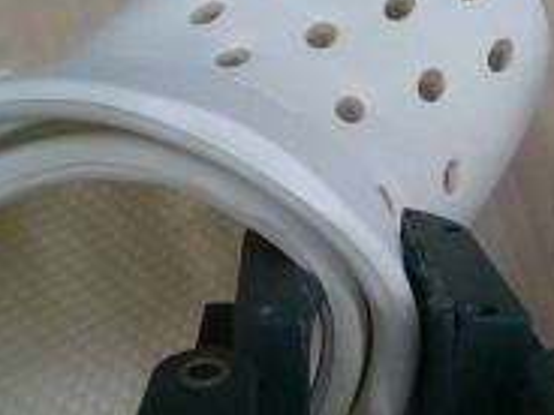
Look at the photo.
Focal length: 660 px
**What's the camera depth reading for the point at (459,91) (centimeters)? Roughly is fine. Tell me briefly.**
Depth: 13cm.

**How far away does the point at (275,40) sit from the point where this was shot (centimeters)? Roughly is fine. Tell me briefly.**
12cm from the camera.

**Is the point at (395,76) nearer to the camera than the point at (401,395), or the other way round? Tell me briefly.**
The closer one is the point at (401,395).

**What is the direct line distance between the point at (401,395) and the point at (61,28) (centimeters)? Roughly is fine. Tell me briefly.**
About 24cm, straight-line.

